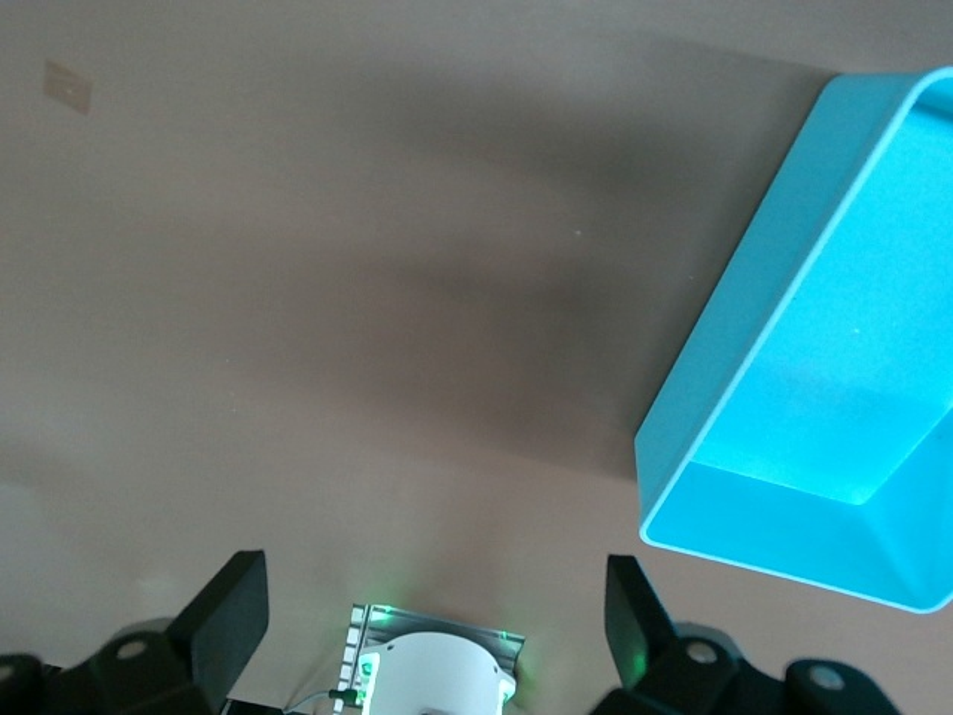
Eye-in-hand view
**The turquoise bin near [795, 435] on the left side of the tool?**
no

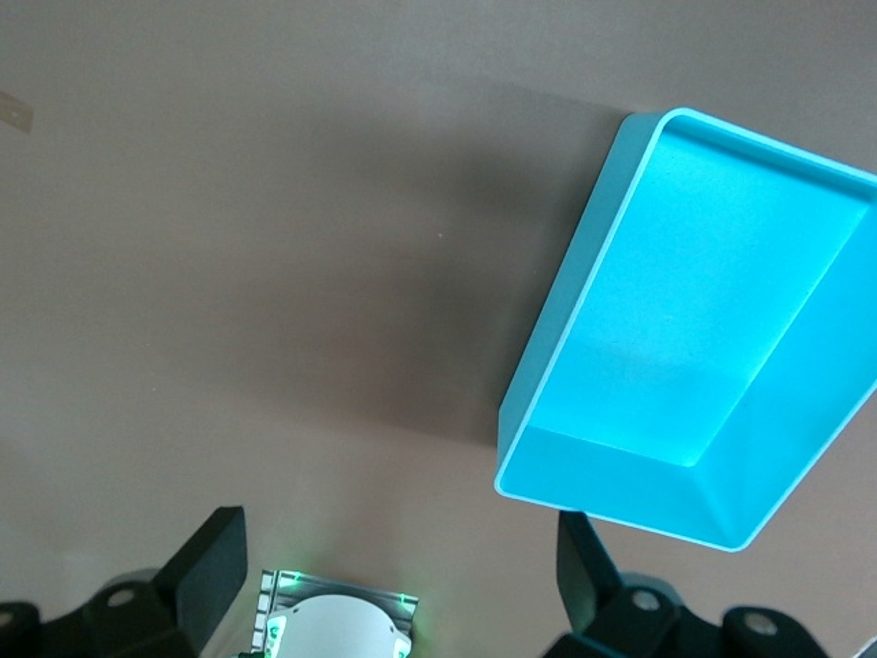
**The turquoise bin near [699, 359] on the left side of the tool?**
no

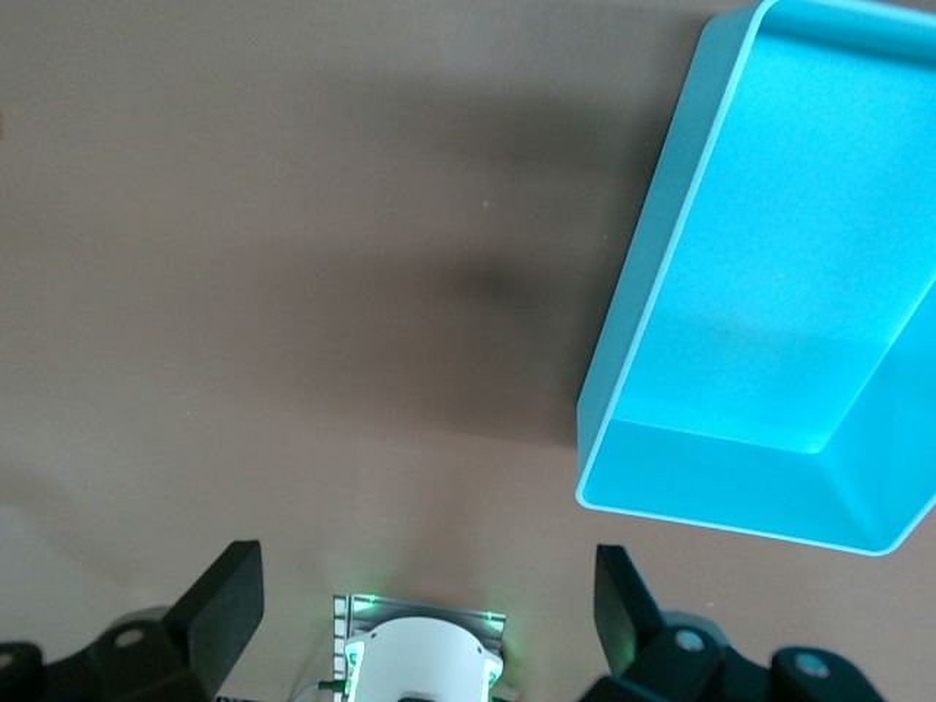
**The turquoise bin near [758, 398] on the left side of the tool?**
no

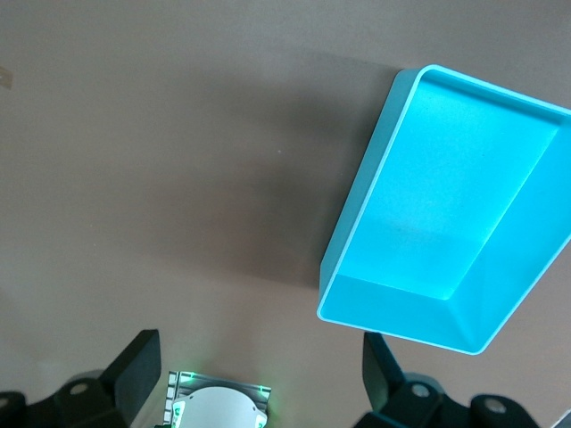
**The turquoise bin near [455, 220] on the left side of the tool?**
no

